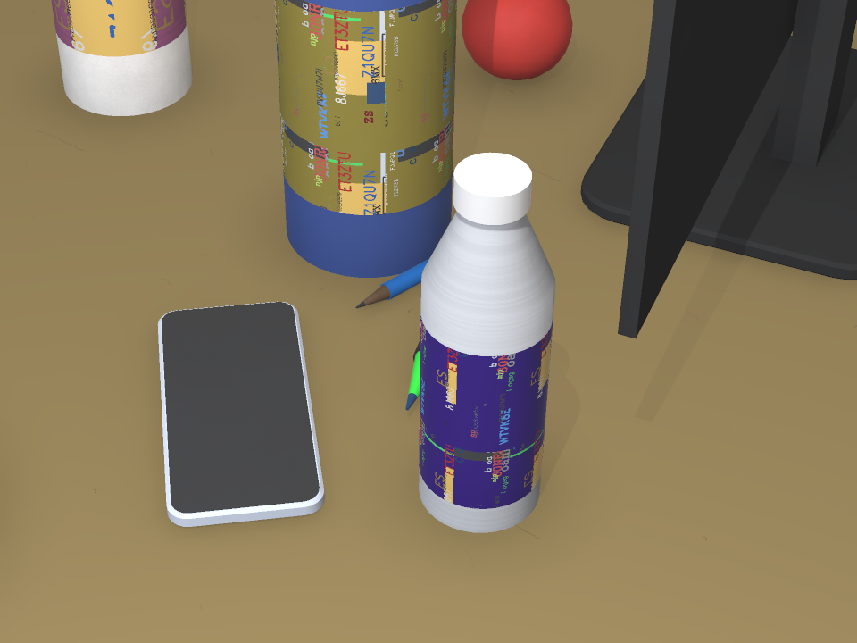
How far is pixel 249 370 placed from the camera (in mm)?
807

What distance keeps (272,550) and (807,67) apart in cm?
39.7

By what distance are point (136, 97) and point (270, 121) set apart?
3.10 inches

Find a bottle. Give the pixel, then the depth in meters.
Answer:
(485, 353), 0.673 meters

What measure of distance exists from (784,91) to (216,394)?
35.4 centimetres

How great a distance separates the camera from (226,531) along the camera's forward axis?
73.8cm

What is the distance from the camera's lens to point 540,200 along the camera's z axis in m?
0.93

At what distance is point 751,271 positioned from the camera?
2.897ft

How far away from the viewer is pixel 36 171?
94.4 cm

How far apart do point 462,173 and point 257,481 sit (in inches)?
7.24

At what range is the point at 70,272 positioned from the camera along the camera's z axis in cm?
87.5

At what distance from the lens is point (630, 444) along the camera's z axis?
78.3cm

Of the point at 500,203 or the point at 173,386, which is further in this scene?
the point at 173,386

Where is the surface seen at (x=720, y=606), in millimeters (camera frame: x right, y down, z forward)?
(122, 119, 709)

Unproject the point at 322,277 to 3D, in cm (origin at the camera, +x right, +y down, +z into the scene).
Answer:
(-5.4, -2.3, 87.5)

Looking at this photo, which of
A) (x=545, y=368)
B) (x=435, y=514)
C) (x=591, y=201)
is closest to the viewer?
(x=545, y=368)

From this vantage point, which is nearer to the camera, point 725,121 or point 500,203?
point 500,203

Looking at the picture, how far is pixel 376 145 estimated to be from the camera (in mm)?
823
